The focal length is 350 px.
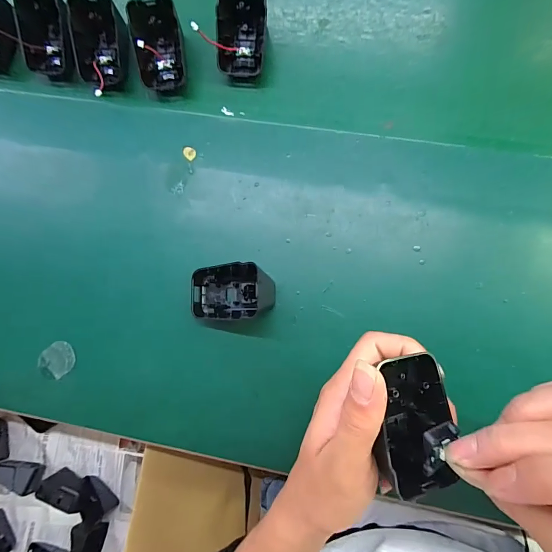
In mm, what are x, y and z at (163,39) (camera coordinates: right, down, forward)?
(-100, -215, 337)

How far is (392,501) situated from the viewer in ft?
1.13

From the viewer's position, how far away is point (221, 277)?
0.31 m

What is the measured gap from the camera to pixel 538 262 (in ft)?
0.90

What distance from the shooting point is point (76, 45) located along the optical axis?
0.34 m

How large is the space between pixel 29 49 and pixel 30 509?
66.9cm

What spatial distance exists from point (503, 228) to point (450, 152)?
78 millimetres

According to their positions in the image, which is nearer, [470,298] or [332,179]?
[470,298]

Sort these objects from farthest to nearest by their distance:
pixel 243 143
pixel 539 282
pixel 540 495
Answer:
pixel 243 143
pixel 539 282
pixel 540 495

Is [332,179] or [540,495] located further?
[332,179]

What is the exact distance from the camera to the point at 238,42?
0.33 metres

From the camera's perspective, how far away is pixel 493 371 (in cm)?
26.9

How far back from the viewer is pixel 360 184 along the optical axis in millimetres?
304

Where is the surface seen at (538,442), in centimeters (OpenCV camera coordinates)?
(10.7, 6.7, 13.3)

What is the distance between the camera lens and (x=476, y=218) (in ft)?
0.94

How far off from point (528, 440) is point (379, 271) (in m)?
0.17

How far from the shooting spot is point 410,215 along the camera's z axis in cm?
29.4

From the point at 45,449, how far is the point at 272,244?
560mm

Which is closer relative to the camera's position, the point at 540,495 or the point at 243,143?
the point at 540,495

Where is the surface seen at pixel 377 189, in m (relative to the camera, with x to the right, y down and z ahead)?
(0.089, -0.075, 0.301)

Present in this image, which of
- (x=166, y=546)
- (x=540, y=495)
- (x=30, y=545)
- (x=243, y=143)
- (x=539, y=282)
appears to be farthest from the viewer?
(x=30, y=545)

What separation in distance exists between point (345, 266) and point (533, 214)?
0.16 m
